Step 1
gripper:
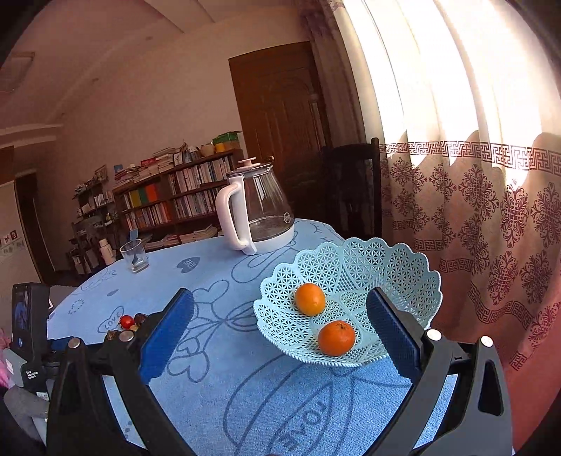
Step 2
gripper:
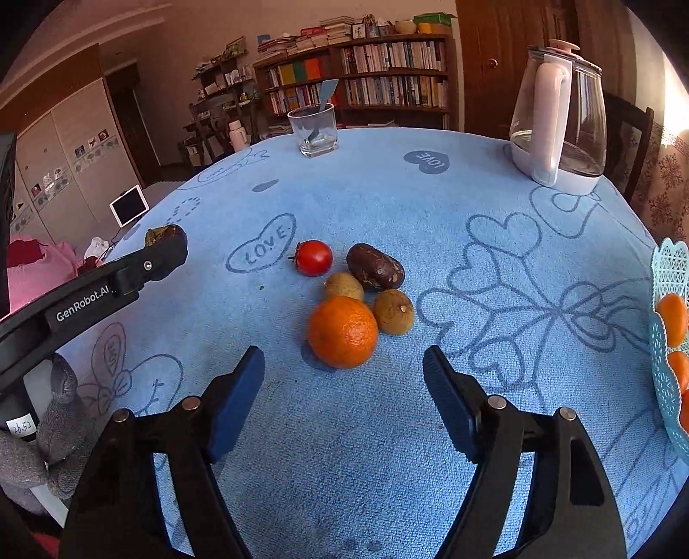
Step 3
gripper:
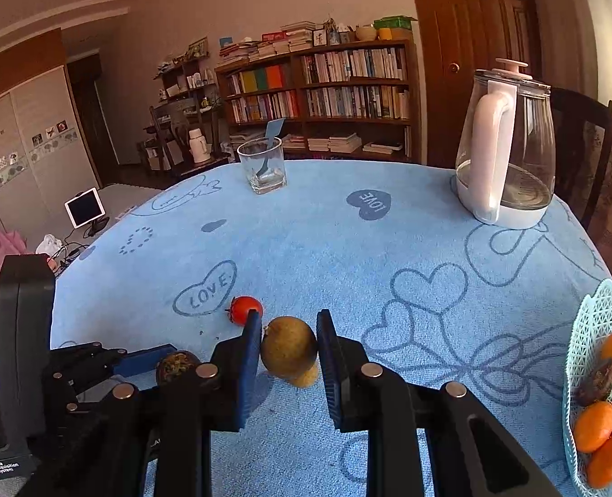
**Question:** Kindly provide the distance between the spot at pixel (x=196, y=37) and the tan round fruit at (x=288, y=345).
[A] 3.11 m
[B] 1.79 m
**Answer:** A

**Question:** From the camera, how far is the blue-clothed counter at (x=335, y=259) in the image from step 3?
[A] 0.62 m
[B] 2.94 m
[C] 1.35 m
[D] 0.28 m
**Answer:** D

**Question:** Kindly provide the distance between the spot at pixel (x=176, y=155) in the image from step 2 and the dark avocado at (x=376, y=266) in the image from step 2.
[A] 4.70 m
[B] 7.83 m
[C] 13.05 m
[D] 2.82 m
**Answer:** A

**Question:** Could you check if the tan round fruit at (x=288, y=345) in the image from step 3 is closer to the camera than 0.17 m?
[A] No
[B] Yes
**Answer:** B

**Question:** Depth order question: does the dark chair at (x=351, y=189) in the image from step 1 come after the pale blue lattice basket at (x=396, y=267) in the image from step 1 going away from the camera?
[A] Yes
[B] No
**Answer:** A

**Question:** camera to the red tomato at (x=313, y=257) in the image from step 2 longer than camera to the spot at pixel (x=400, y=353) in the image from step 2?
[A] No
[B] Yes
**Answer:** B

